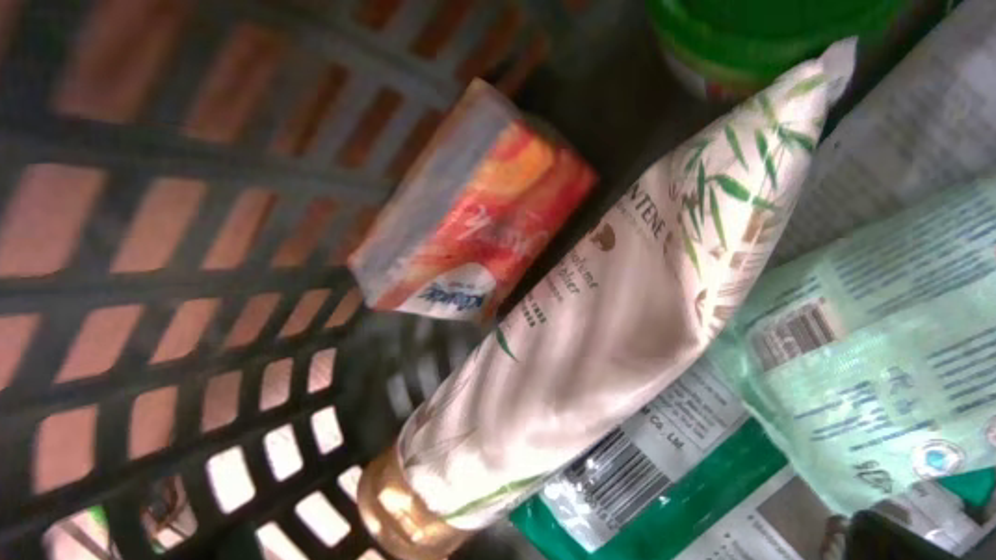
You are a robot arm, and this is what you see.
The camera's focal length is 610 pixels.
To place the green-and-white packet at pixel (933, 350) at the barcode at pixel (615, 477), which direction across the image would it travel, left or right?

left

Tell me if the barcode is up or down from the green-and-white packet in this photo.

down

